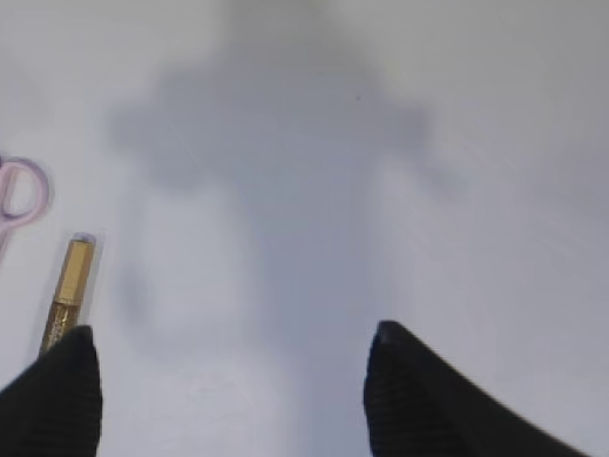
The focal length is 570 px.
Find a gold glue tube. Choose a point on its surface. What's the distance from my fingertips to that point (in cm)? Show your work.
Where the fingertips would meet: pixel (230, 339), depth ~ 12.1 cm
Gold glue tube: pixel (75, 269), depth ~ 29.4 cm
Forward = object depth - fingertip depth = 29.4 - 12.1 = 17.3 cm
Right of the fingertips ~ -8.1 cm
Down from the fingertips ~ 0.1 cm
Distance = sqrt(forward**2 + right**2 + down**2) = sqrt(17.3**2 + (-8.1)**2 + 0.1**2) = 19.1 cm
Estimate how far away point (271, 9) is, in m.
0.307
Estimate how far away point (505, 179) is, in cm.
30.6
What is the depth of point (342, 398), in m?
0.305
